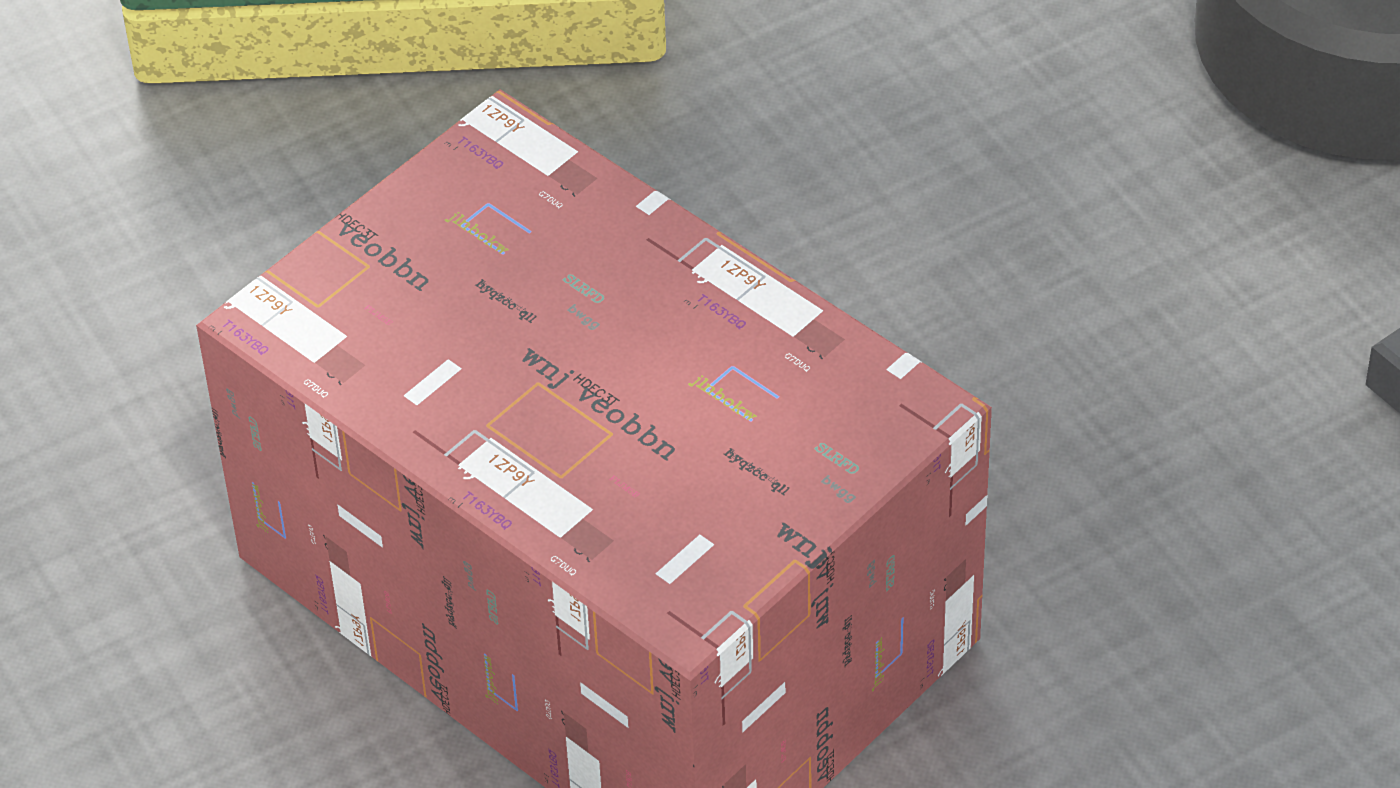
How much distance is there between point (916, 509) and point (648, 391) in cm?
5.0

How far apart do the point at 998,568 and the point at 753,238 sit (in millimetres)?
95

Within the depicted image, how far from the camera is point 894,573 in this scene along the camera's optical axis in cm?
66.3

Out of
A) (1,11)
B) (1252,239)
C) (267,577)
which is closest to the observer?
(267,577)

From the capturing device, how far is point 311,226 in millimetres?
780

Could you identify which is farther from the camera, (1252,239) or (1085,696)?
(1252,239)

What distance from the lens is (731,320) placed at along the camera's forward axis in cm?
67.2

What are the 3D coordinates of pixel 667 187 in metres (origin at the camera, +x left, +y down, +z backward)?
(0.007, -0.042, -0.784)

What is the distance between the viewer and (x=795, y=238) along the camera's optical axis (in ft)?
2.54

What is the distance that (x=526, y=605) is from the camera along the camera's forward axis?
0.65m

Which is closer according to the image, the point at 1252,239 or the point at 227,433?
the point at 227,433

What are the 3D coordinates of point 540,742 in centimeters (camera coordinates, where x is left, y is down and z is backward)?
(2.8, 6.1, -67.9)

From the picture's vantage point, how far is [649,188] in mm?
692

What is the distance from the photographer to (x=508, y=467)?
652 millimetres

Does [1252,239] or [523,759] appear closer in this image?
[523,759]

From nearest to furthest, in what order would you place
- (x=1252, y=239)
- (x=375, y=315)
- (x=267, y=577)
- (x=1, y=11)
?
(x=375, y=315) → (x=267, y=577) → (x=1252, y=239) → (x=1, y=11)

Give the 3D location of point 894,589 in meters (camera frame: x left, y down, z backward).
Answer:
(-0.033, 0.033, -0.667)

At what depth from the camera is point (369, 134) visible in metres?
0.80

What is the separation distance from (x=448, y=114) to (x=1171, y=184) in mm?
148

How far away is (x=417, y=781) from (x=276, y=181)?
0.497 feet

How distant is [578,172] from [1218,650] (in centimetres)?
14.4

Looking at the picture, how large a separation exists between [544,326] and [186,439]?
0.10 meters

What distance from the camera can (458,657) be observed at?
68.2 cm
